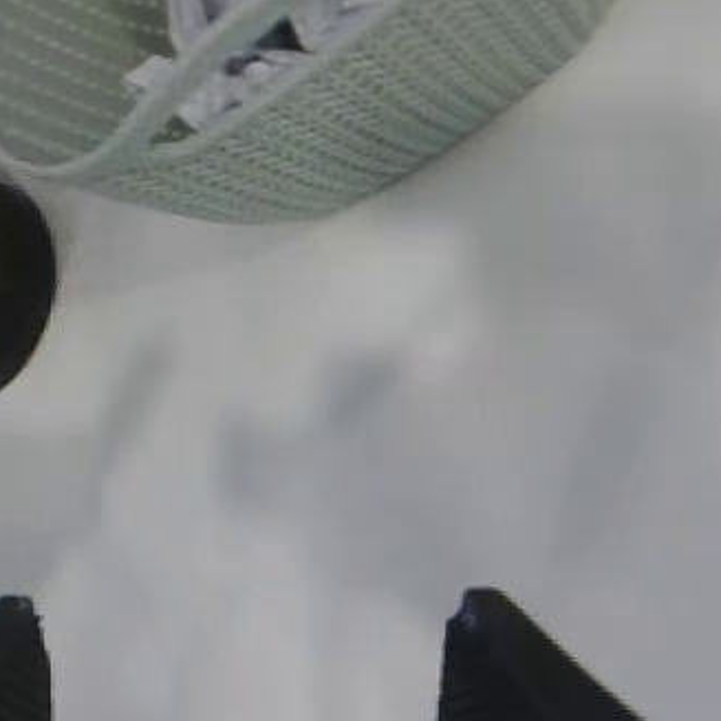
Input: I'm trying to aim at the basket located at (422, 65) — tell me the sideways and up/down shift.
Output: right 4.1 centimetres and up 4.3 centimetres
Input: Forward distance along the approach axis, fingertips to the basket located at (422, 65)?
Output: 13.3 centimetres
